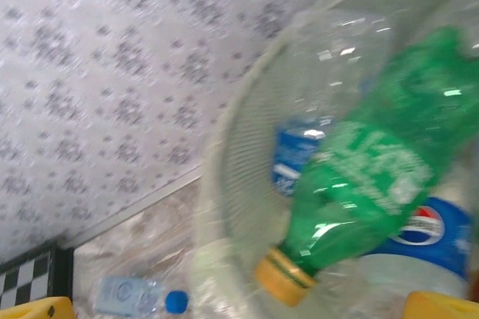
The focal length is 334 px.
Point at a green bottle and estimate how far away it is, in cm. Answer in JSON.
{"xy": [371, 175], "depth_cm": 15.6}
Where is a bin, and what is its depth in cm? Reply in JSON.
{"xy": [217, 202], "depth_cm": 19.7}
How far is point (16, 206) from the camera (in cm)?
57.0
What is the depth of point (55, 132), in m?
0.47
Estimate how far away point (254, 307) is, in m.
0.16
